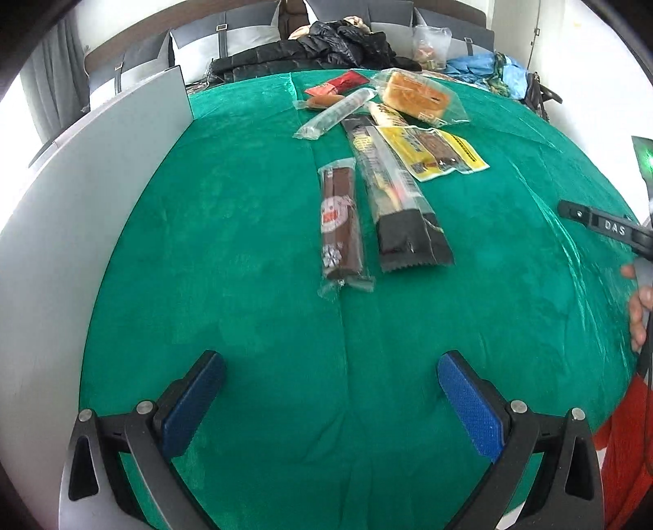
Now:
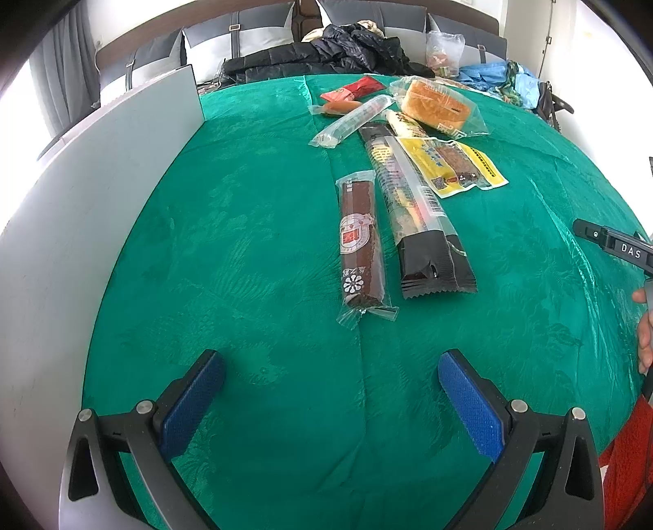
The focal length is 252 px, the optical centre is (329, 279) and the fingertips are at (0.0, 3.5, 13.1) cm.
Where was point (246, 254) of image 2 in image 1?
[234, 237]
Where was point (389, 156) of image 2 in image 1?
[369, 144]
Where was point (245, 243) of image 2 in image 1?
[233, 228]
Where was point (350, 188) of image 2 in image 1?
[330, 175]
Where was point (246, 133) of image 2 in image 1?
[234, 129]
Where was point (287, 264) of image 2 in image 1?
[273, 244]
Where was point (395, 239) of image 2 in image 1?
[373, 218]
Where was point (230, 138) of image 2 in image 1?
[219, 133]
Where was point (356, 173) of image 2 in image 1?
[337, 161]
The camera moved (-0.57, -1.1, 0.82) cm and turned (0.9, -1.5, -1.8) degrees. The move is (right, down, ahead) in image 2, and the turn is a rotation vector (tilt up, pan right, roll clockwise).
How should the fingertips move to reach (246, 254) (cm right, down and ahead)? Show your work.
Same point in image 1: (234, 237)
Lens distortion: too large to triangulate
Depth by eye ≈ 14.7 cm
Right of the camera ≈ -5.1 cm
Down from the camera ≈ -1.5 cm
From the fingertips = (right, down, depth) - fingertips = (-5.1, -1.5, 14.7) - (0.0, 3.5, 13.1) = (-5.1, -5.0, 1.6) cm
Between the fingers? no
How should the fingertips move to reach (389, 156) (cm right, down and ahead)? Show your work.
Same point in image 1: (369, 144)
Lens distortion: too large to triangulate
Depth by eye ≈ 18.5 cm
Right of the camera ≈ 4.9 cm
Down from the camera ≈ -10.1 cm
From the fingertips = (right, down, depth) - fingertips = (4.9, -10.1, 18.5) - (0.0, 3.5, 13.1) = (4.9, -13.6, 5.4) cm
Between the fingers? no
